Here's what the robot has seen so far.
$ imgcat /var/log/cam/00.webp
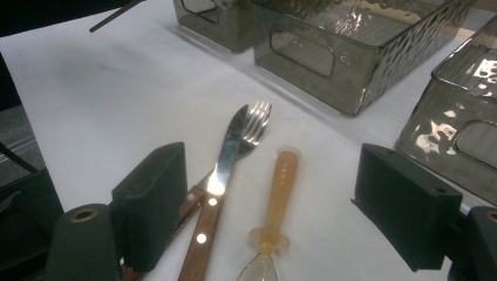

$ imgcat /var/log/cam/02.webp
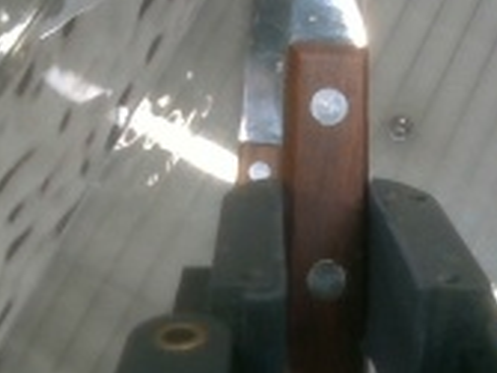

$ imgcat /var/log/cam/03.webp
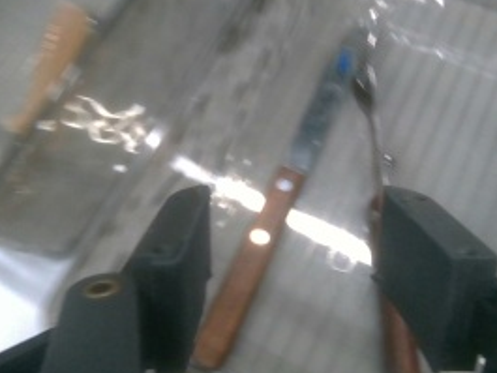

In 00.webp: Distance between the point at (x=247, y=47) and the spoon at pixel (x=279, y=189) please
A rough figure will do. about 229mm
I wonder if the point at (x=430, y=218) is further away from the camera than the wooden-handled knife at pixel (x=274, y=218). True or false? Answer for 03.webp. false
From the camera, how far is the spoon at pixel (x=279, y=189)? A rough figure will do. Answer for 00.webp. about 191mm
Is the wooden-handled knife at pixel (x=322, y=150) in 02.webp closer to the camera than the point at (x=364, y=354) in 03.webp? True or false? true
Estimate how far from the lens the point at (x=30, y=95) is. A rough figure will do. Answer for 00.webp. about 300mm
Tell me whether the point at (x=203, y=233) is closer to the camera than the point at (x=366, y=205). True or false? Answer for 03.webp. true
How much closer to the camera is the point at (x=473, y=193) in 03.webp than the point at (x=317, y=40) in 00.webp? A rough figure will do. 32mm
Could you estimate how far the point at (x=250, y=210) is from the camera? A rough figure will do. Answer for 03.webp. about 206mm
